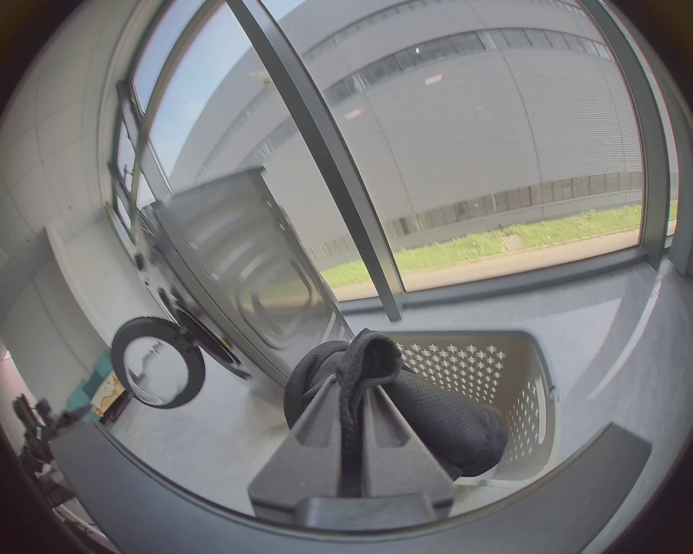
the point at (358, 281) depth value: 100 centimetres
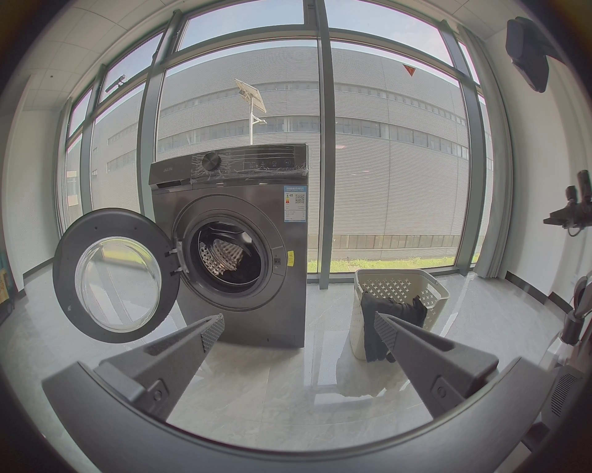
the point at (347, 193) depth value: 106 centimetres
